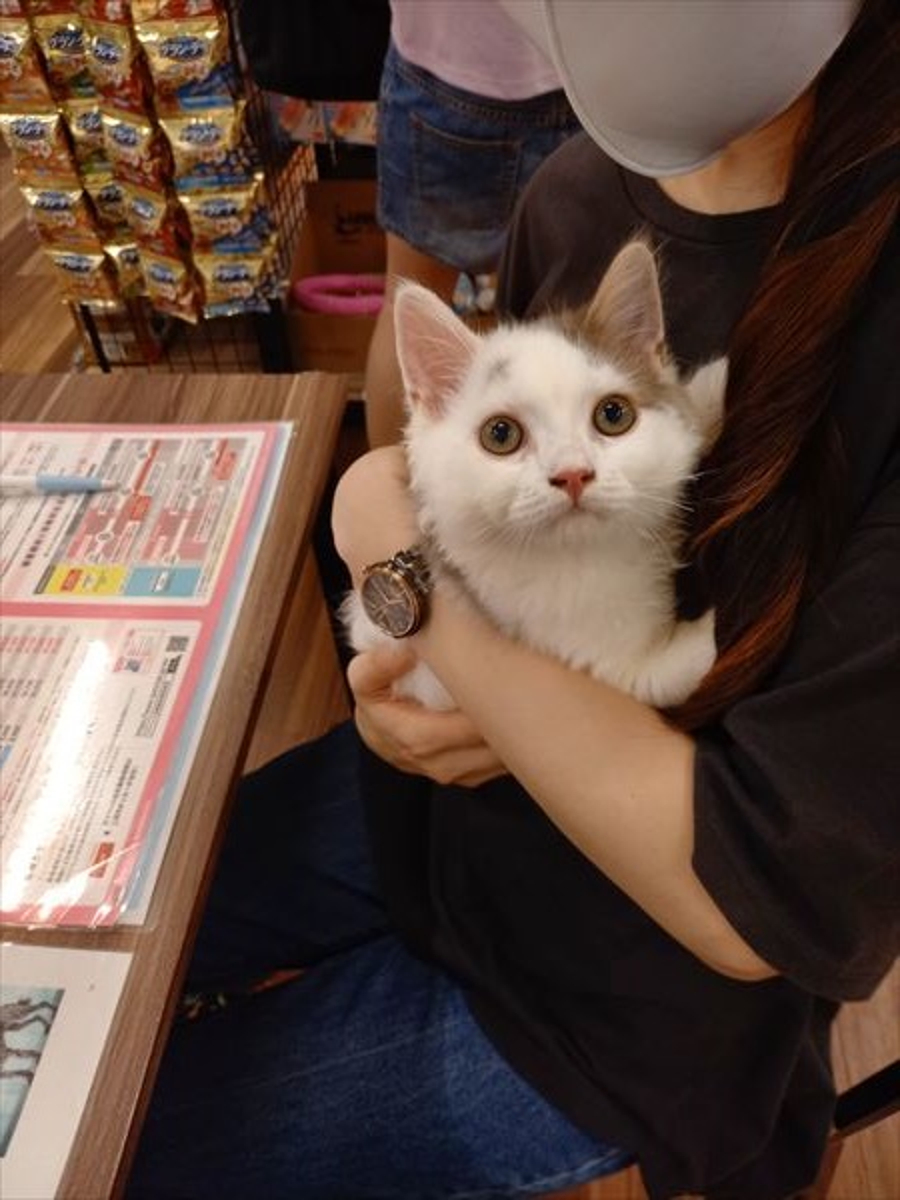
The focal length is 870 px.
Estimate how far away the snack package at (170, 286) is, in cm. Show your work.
Edges: (139, 248), (198, 320)
Actual size ≈ 14.9 cm
Size in the image = √((198 - 139)² + (320 - 248)²) = 93 px
Depth = focal length × actual size / size in the image = 870 × 14.9 / 93 = 139.4 cm
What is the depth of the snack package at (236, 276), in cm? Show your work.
Edges: (198, 272), (280, 262)
Actual size ≈ 13.3 cm
Size in the image = √((280 - 198)² + (272 - 262)²) = 83 px
Depth = focal length × actual size / size in the image = 870 × 13.3 / 83 = 139.4 cm
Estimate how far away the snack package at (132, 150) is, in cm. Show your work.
Edges: (136, 117), (136, 185)
Actual size ≈ 9.6 cm
Size in the image = 185 - 117 = 68 px
Depth = focal length × actual size / size in the image = 870 × 9.6 / 68 = 122.8 cm
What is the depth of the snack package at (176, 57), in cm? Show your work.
Edges: (134, 30), (229, 30)
Actual size ≈ 12.5 cm
Size in the image = 229 - 134 = 95 px
Depth = focal length × actual size / size in the image = 870 × 12.5 / 95 = 114.5 cm
